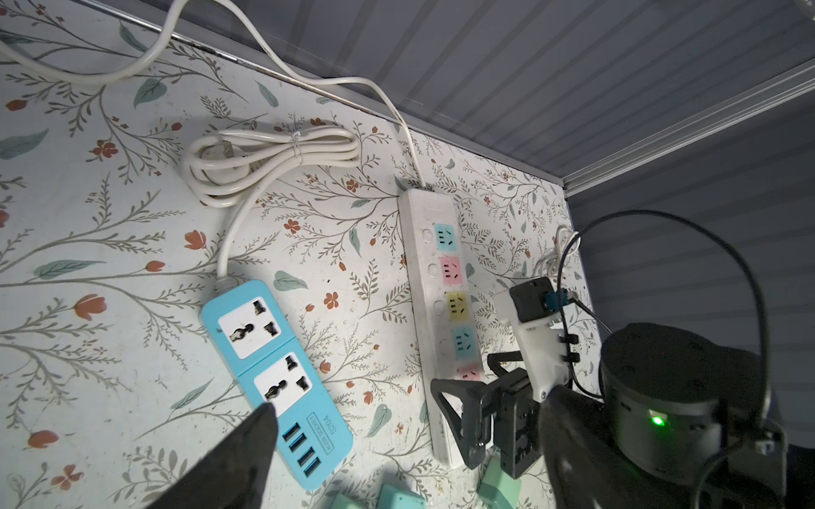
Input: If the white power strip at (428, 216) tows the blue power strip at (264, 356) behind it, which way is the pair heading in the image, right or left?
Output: Right
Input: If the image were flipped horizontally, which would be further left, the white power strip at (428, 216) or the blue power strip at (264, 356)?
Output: The white power strip
